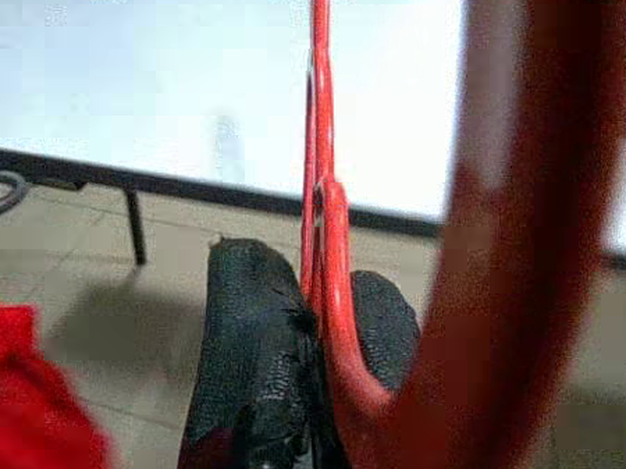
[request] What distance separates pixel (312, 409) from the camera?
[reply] Its depth is about 63 mm.
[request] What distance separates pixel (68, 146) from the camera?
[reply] Its depth is about 345 mm.
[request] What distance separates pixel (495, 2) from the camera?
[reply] Its depth is about 49 mm.
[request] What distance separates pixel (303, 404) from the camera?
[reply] Its depth is about 62 mm.
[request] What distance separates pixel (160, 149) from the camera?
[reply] Its depth is about 341 mm.
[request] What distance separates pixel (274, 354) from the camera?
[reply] Its depth is about 66 mm.
